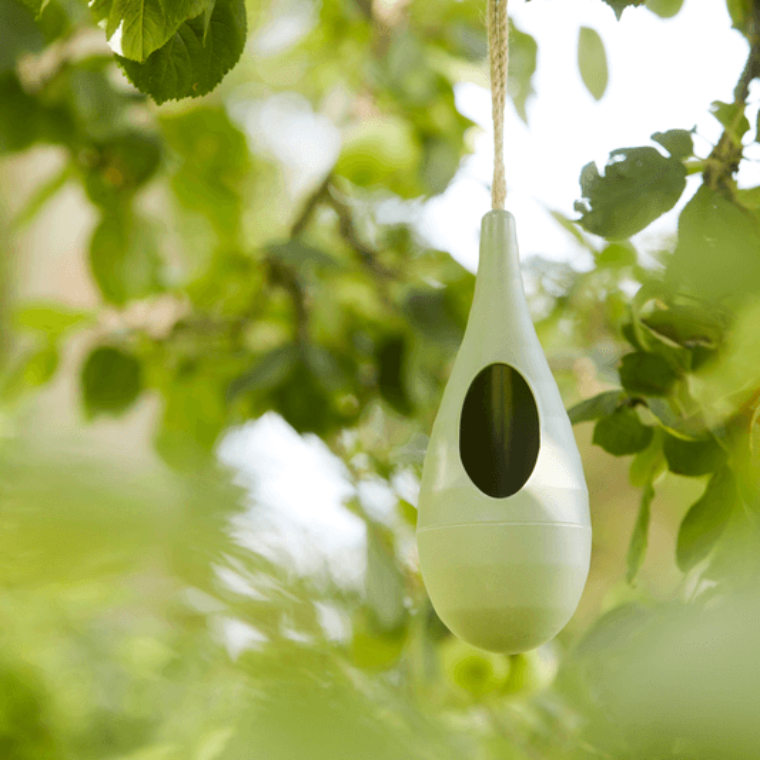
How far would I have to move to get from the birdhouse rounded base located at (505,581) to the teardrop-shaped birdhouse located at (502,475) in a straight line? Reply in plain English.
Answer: Looks like 7.1 cm.
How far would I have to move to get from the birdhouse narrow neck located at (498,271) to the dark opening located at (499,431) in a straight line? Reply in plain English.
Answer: Looks like 10.5 cm.
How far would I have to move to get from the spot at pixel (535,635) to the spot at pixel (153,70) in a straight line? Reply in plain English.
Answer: Looks like 44.1 cm.
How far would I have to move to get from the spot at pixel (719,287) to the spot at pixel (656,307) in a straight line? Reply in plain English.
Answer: Looks like 7.9 cm.
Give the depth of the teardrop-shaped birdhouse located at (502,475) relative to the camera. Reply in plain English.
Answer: 72.9 cm, roughly.
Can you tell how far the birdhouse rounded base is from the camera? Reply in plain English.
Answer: That's 69.3 cm.
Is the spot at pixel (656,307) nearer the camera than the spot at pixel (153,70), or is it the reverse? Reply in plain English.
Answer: The spot at pixel (153,70) is nearer the lens.
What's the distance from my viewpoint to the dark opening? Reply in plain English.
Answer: It's roughly 74.4 cm from the lens.
